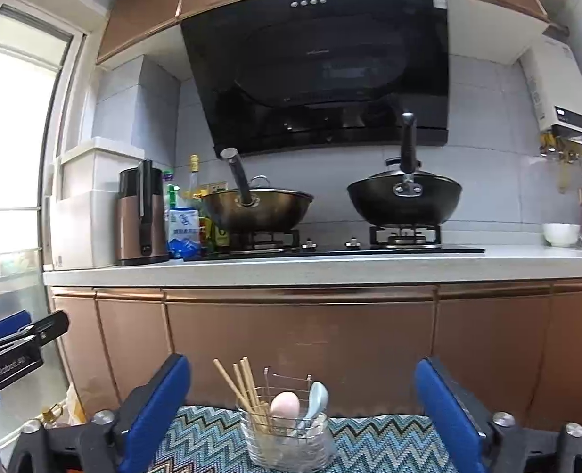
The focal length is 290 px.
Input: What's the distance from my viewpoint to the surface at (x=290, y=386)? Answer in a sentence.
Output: The picture puts the surface at (x=290, y=386) at a depth of 55.2 centimetres.
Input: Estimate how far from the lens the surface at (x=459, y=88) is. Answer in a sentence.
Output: From the viewpoint of this photo, the surface at (x=459, y=88) is 98.1 centimetres away.
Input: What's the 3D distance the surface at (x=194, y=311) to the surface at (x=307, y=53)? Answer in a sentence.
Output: Taking depth into account, the surface at (x=194, y=311) and the surface at (x=307, y=53) are 78.8 centimetres apart.
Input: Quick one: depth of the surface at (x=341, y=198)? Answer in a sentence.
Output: The surface at (x=341, y=198) sits 109.9 centimetres from the camera.
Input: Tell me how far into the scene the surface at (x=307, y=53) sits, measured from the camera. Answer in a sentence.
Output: Measured from the camera, the surface at (x=307, y=53) is 76.7 centimetres away.
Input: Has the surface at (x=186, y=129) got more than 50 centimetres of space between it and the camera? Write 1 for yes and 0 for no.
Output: 1
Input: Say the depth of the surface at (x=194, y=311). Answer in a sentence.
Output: The camera depth at the surface at (x=194, y=311) is 59.1 centimetres.
